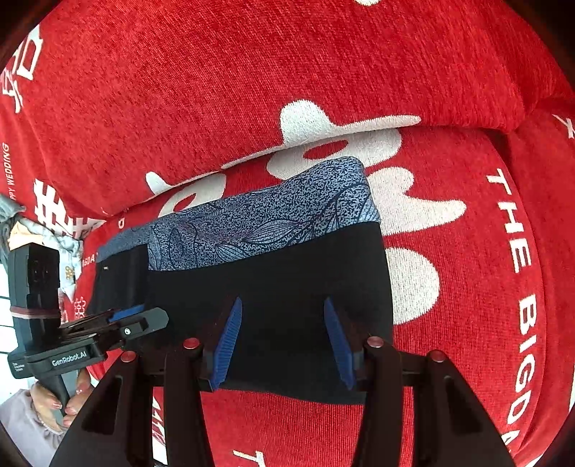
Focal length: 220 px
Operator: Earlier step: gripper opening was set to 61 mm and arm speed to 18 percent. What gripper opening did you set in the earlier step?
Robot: The gripper opening was set to 61 mm.
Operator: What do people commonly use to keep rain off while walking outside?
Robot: An umbrella
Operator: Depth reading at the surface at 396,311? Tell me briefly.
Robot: Around 13.9 cm.
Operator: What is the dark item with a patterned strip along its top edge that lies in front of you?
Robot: It is a folded piece of black clothing with a patterned waistband.
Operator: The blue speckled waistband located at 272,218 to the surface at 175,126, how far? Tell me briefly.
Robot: Roughly 14.8 cm.
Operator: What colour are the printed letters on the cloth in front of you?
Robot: The printed letters are white.
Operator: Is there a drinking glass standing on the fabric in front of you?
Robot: No, there is no drinking glass on the fabric.
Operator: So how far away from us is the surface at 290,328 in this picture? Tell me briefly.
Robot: The depth is 12.5 cm.
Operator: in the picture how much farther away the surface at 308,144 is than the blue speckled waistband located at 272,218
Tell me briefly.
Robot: Approximately 5.5 cm.
